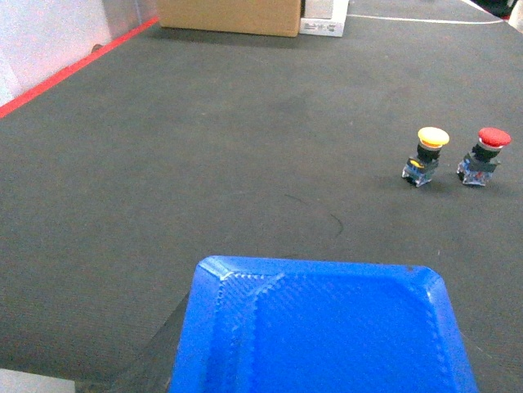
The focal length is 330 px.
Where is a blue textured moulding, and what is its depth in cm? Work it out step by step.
Position in the image: (273, 325)
Endpoints: (184, 324), (456, 324)
Apparent size = 456 - 184 = 272 px
Physical size: about 5.5 cm
Distance from the camera = focal length * physical size / apparent size = 330 * 5.5 / 272 = 6.7 cm
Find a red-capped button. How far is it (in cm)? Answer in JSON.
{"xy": [493, 137], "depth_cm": 43.9}
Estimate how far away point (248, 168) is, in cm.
51.4
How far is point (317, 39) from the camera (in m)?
1.034
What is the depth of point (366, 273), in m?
0.071
